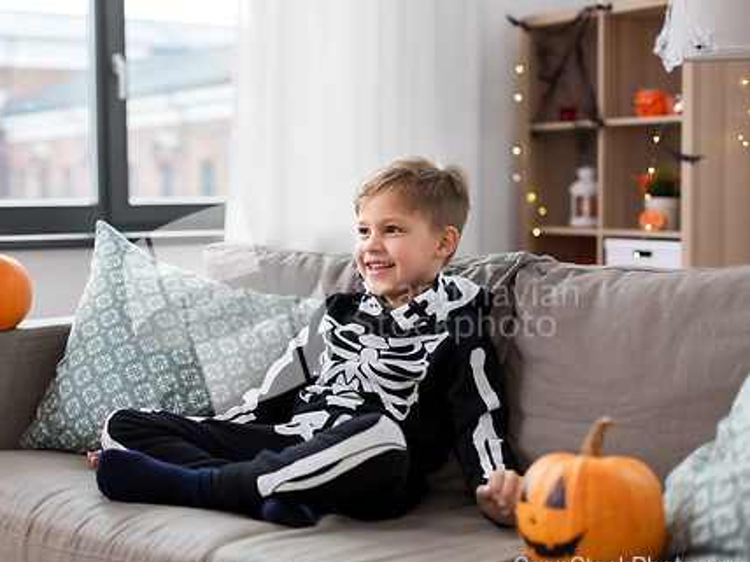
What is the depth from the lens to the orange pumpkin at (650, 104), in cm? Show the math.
Edges: (633, 103), (667, 103)
Actual size across the view ≈ 12.3 cm
Size in pixels = 667 − 633 = 34 px
Focal length ≈ 880 px
Depth = focal length × actual size / size in pixels = 880 × 12.3 / 34 = 318.4 cm
